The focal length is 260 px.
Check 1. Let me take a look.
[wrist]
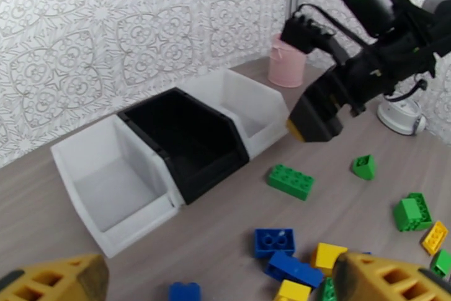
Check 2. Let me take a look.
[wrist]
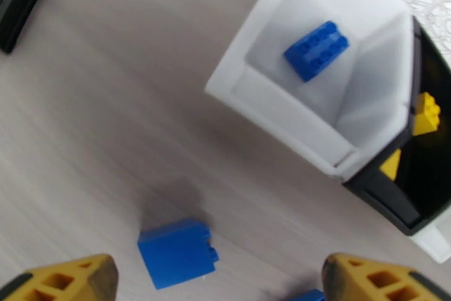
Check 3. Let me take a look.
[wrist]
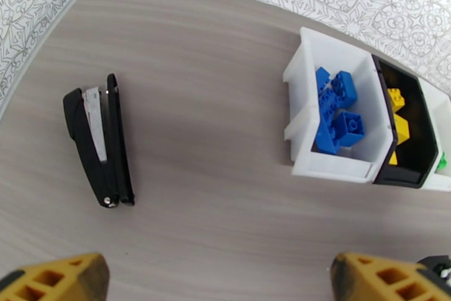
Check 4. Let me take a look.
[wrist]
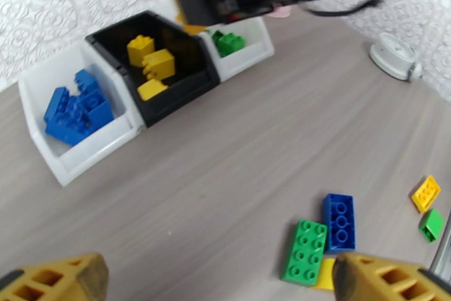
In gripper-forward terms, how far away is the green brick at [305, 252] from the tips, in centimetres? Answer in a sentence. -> The approach-axis offset between the TCP and the green brick at [305, 252] is 9.1cm.
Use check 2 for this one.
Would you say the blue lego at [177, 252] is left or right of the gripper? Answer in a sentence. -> Relative to my fingers, the blue lego at [177, 252] is on my left.
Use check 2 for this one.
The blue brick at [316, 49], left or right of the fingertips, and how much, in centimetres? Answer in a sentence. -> Measured sideways from the fingers, the position of the blue brick at [316, 49] is 8.3cm to the right.
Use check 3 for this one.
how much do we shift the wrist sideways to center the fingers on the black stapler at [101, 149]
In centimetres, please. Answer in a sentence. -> For the fingers to line up with the black stapler at [101, 149], the hand should shift 12.0cm to the left.
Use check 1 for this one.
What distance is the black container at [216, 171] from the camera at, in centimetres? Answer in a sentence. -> Measured from the camera, the black container at [216, 171] is 35.3cm away.
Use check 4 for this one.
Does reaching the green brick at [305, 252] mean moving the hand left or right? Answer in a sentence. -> The green brick at [305, 252] is positioned to the gripper's right.
